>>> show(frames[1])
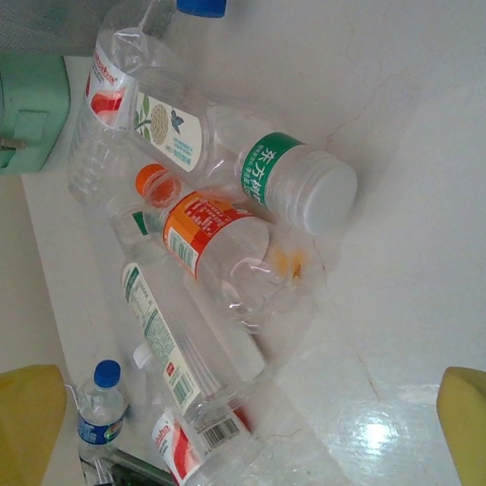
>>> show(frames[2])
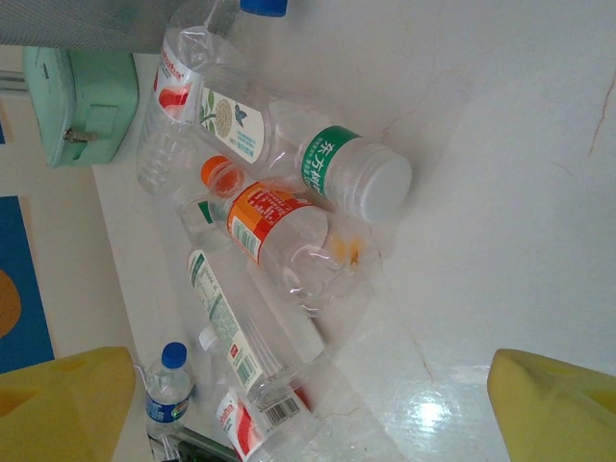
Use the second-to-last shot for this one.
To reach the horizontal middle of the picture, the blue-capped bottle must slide right.
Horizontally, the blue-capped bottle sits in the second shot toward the left.
